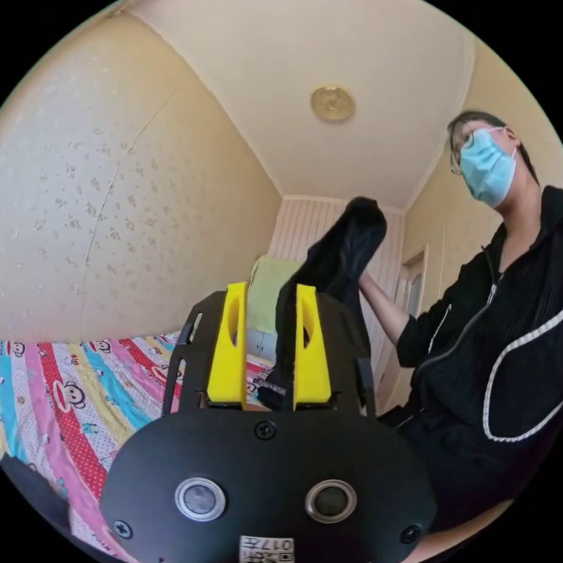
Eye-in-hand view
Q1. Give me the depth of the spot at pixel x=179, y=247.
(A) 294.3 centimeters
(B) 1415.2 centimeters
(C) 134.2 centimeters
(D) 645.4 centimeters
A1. (C) 134.2 centimeters

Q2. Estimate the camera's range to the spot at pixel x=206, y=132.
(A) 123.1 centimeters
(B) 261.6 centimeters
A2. (A) 123.1 centimeters

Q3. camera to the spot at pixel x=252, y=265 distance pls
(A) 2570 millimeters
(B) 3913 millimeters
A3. (A) 2570 millimeters

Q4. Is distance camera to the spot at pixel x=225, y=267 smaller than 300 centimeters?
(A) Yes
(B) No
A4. (A) Yes

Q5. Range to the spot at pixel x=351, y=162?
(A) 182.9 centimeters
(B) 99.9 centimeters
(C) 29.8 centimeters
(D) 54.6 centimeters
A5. (A) 182.9 centimeters

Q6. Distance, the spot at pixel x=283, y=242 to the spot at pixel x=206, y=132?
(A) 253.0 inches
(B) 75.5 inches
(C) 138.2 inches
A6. (B) 75.5 inches

